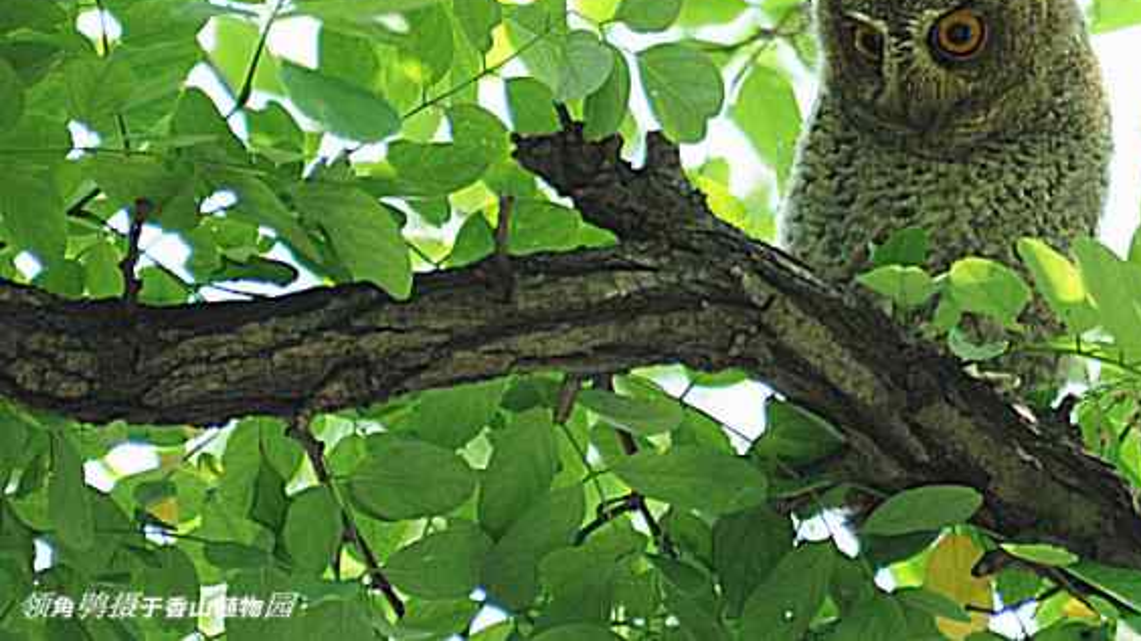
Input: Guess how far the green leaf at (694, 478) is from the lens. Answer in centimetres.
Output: 96.6 cm
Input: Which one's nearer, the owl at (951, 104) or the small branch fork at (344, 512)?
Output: the small branch fork
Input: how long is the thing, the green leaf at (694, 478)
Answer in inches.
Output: 2.0 in
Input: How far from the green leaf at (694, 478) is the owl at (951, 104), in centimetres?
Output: 30.6 cm
